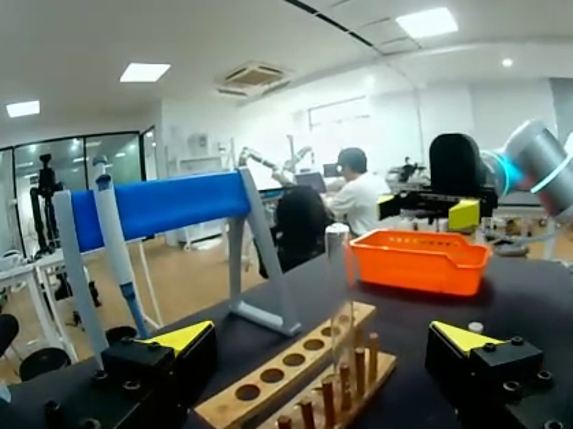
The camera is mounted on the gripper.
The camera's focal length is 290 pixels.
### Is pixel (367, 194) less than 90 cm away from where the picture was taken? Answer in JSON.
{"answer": false}

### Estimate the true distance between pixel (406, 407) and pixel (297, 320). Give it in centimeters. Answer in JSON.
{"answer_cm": 24.0}

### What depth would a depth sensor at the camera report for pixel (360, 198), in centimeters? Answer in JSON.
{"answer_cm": 189.2}

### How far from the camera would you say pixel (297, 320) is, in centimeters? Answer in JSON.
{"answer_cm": 45.5}

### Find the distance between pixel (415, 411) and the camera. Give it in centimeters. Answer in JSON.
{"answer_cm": 23.7}

